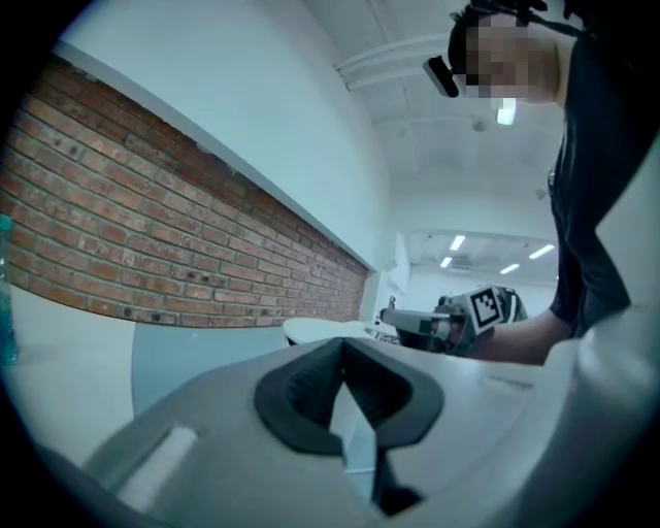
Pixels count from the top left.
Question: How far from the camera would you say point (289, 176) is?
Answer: Approximately 0.65 metres

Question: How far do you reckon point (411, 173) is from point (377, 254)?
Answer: Approximately 1.49 metres

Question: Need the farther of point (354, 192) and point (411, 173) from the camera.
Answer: Point (411, 173)

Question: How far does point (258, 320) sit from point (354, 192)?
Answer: Approximately 1.15 metres

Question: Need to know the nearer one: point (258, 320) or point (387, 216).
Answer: Point (258, 320)

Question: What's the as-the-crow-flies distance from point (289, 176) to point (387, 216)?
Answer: Approximately 1.84 metres

